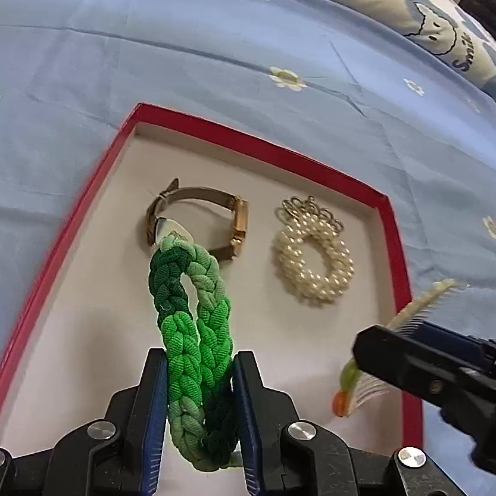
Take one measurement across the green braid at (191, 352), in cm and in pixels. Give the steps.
Actual size ≈ 2.2 cm
Endpoints: (167, 356), (232, 347)
Apparent size = √((232 − 167)² + (356 − 347)²) = 66 px
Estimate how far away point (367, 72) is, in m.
0.463
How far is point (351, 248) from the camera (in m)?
0.261
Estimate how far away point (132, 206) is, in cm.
22.5
